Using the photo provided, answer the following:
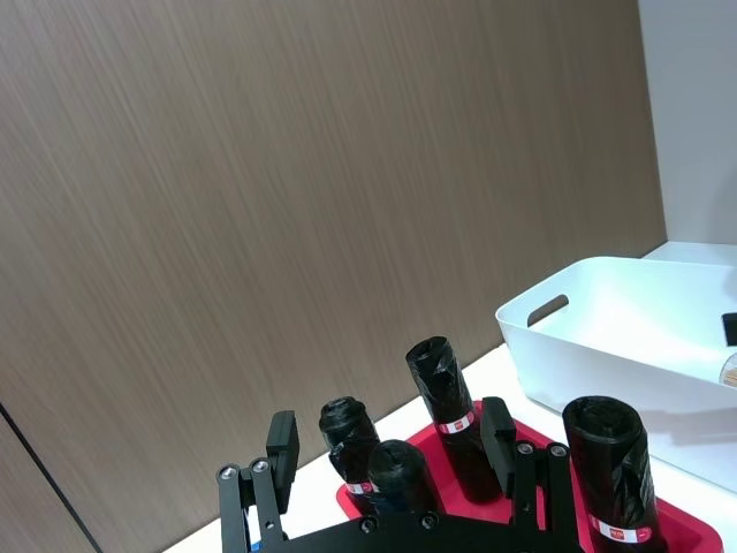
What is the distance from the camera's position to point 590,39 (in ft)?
2.29

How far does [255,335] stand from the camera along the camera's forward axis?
532 mm

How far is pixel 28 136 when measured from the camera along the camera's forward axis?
41.5 centimetres

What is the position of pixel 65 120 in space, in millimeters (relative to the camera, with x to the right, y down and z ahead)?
(-290, -142, 426)

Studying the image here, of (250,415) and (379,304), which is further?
(379,304)

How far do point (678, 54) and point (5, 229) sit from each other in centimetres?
92.1

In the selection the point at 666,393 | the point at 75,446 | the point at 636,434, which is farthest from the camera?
the point at 75,446

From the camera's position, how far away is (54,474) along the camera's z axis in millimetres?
456

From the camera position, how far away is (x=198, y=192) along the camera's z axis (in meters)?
0.49

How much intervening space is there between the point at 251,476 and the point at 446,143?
0.54m

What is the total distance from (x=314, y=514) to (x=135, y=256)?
0.34 m

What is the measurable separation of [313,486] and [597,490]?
14.33 inches

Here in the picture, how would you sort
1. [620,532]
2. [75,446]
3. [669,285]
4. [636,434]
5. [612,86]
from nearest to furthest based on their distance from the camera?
[636,434] → [620,532] → [75,446] → [669,285] → [612,86]

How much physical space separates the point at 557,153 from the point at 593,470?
0.55 meters

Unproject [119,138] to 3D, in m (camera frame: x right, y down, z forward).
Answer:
(-0.250, -0.131, 0.447)

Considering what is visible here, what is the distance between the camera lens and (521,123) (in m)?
0.66

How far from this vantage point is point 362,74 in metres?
0.55

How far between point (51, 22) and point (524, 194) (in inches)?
23.71

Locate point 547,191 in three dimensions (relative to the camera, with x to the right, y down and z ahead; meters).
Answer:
(0.275, -0.123, 0.703)

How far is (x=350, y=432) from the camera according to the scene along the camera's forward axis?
1.196 ft

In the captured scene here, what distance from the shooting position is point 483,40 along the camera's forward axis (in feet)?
2.02

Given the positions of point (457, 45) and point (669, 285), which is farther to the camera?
point (457, 45)

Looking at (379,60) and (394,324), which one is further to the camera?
(394,324)
